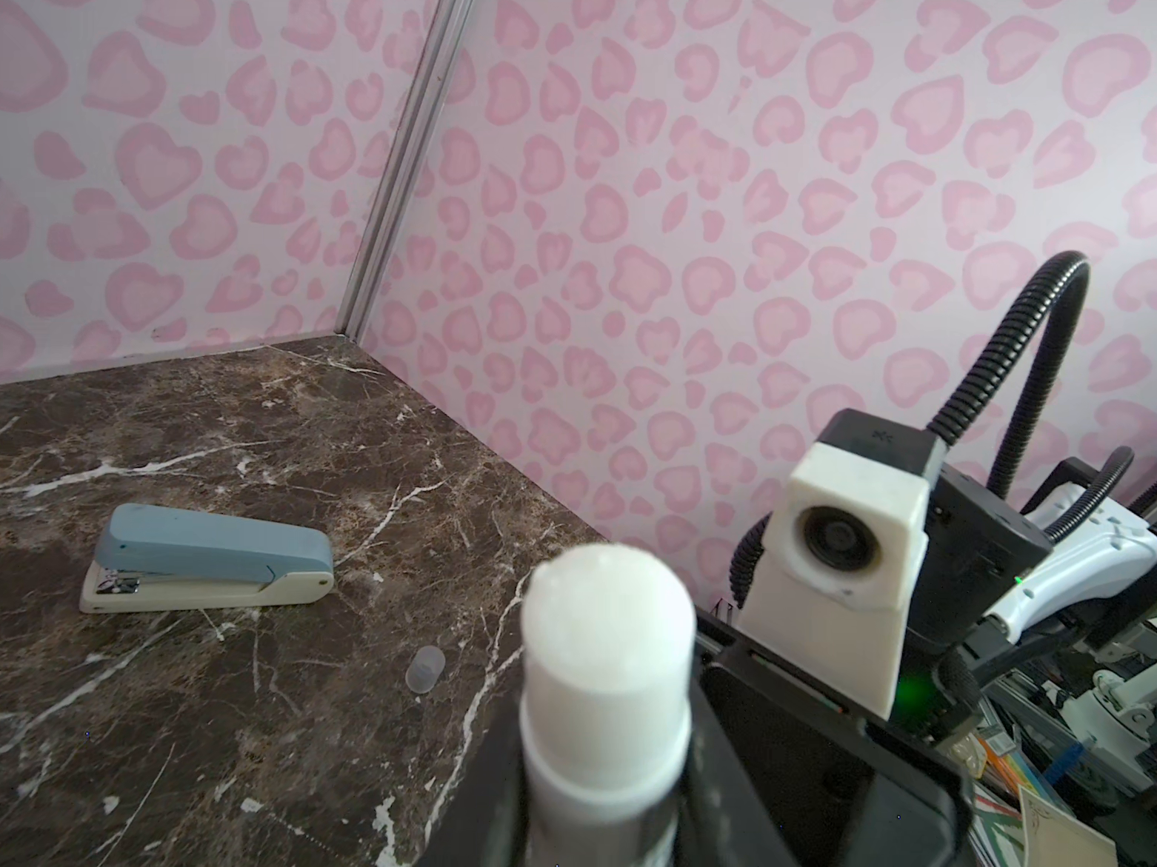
Could you estimate how far the white glue stick is from the camera? Answer: about 6.5 cm
What's the minimum gripper opening that fits around the stapler? Answer: about 7.0 cm
What distance separates the stapler from the camera? Answer: about 34.5 cm
